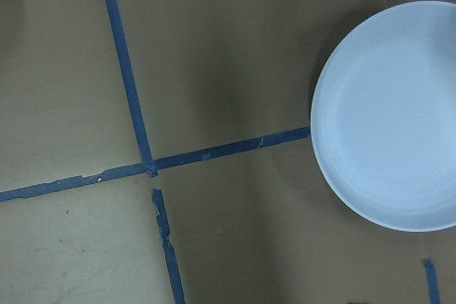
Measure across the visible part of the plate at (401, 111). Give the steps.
Real span ≈ 19.6 cm
Edge pixels: (395, 6), (395, 229)
Apparent span = 229 − 6 = 223 px
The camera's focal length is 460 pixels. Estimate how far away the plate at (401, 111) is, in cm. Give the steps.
Depth = focal length × real span ÷ apparent span = 460 × 19.6 ÷ 223 = 40.4 cm
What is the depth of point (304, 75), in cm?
43.0
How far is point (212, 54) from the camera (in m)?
0.427
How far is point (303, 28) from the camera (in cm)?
42.4
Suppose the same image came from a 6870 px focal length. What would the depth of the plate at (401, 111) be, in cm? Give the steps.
Depth = focal length × real span ÷ apparent span = 6870 × 19.6 ÷ 223 = 603.8 cm
